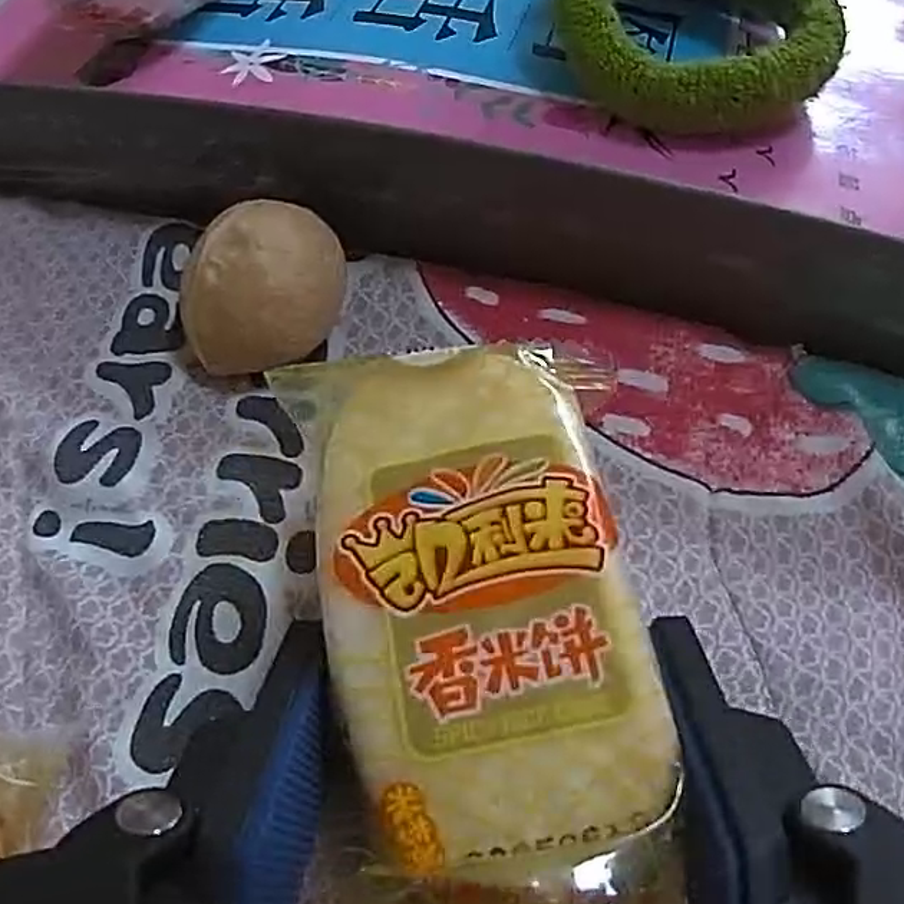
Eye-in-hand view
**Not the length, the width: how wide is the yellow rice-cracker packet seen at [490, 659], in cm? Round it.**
4 cm

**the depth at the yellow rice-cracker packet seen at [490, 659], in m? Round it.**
0.10 m

